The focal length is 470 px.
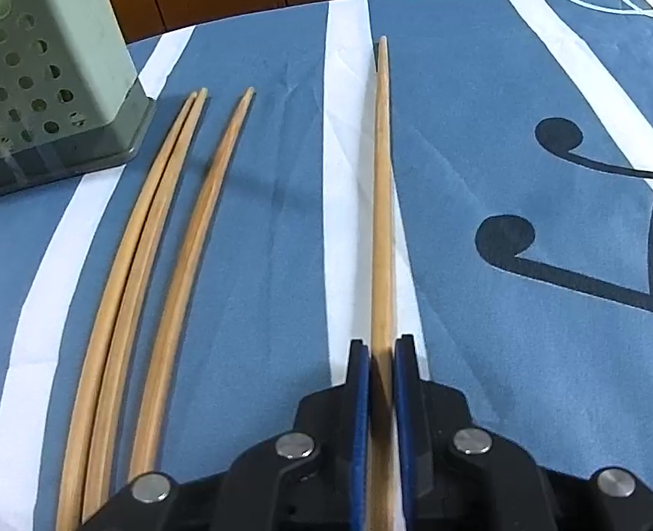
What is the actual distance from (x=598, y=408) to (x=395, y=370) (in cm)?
5.9

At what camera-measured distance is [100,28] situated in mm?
186

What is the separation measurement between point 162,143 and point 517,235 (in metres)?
0.17

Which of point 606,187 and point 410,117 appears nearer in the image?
point 606,187

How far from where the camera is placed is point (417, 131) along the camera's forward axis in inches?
7.61

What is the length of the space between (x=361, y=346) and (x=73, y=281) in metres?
0.13

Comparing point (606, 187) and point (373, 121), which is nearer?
point (606, 187)

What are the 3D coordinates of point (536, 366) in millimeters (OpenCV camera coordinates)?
(59, 30, 121)

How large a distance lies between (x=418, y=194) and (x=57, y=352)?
0.15 meters

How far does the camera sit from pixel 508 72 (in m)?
0.21

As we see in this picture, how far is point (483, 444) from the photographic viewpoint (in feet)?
0.24

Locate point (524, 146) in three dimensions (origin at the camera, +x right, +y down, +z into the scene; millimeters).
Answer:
(83, -50, 178)

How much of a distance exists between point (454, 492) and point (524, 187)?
130mm

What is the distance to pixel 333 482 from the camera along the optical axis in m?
0.07

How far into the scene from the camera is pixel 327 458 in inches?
3.03

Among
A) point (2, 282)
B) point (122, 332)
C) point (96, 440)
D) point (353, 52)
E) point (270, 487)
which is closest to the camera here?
point (270, 487)

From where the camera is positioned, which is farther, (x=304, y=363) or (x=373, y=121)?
(x=373, y=121)

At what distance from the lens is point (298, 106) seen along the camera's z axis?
219mm

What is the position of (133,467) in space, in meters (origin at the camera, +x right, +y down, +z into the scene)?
(-0.058, 0.059, 0.120)

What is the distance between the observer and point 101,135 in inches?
8.14

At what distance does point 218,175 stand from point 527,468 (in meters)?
0.16

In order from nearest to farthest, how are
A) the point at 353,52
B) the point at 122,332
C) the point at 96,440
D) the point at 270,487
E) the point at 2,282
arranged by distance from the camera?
1. the point at 270,487
2. the point at 96,440
3. the point at 122,332
4. the point at 2,282
5. the point at 353,52

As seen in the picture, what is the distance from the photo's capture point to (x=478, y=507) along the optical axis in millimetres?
63
